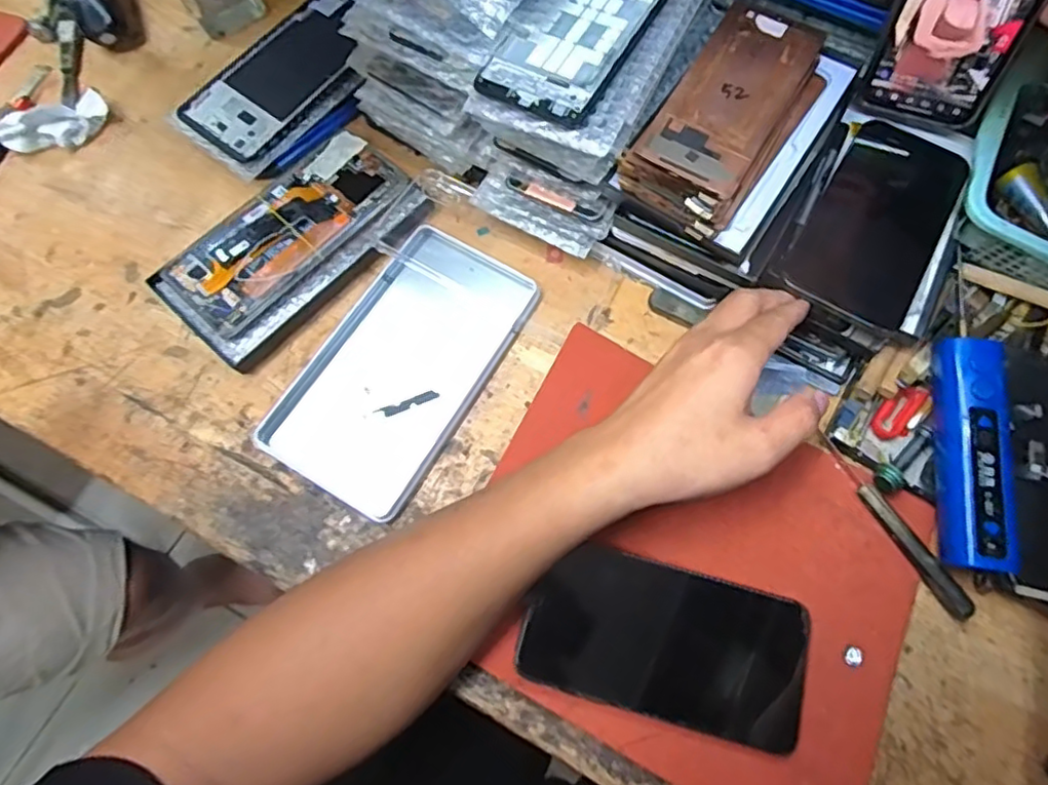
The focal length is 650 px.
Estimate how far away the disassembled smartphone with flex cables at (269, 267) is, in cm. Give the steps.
Opposite edges: (189, 329), (385, 158)
Actual span across the view ≈ 18.2 cm
Apparent span = √((385 − 189)² + (329 − 158)²) = 260 px
Distance from the camera = focal length × actual span ÷ apparent span = 650 × 18.2 ÷ 260 = 45.5 cm
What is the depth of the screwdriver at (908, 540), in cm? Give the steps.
Opposite edges: (871, 479), (967, 621)
Actual span across the view ≈ 10.4 cm
Apparent span = √((967 − 871)² + (621 − 479)²) = 171 px
Distance from the camera = focal length × actual span ÷ apparent span = 650 × 10.4 ÷ 171 = 39.5 cm
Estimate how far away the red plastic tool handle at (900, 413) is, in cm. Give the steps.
Opposite edges: (917, 385), (882, 440)
Actual span across the view ≈ 4.3 cm
Apparent span = √((917 − 882)² + (440 − 385)²) = 65 px
Distance from the camera = focal length × actual span ÷ apparent span = 650 × 4.3 ÷ 65 = 43.0 cm
